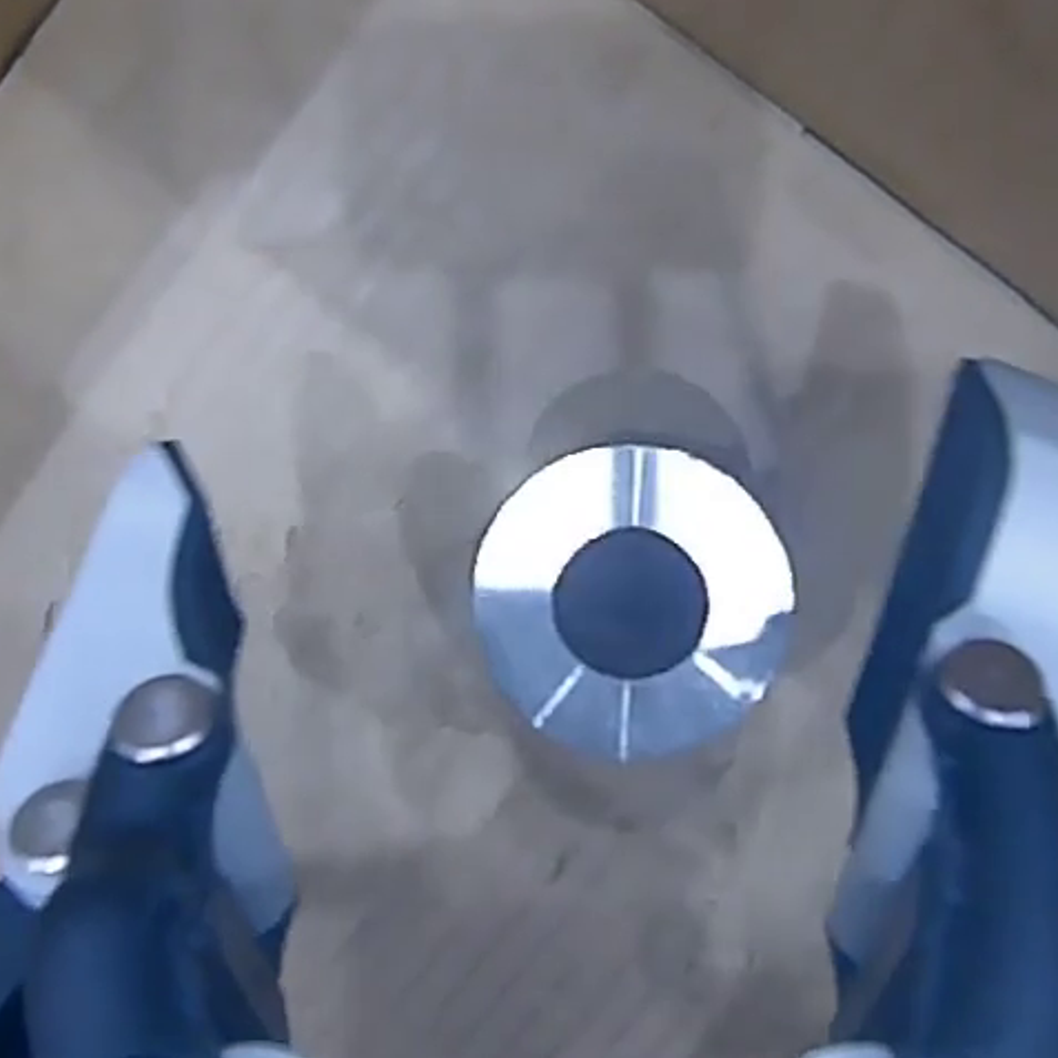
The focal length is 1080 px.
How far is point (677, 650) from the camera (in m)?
0.123
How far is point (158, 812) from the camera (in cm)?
8.1
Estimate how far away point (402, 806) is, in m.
0.177
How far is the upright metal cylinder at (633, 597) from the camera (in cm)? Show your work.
Actual size: about 3.6 cm
Edge pixels: (633, 440), (633, 759)
Size in pixels = 759 - 440 = 319 px
Depth = focal length * actual size / size in pixels = 1080 * 3.6 / 319 = 12.2 cm
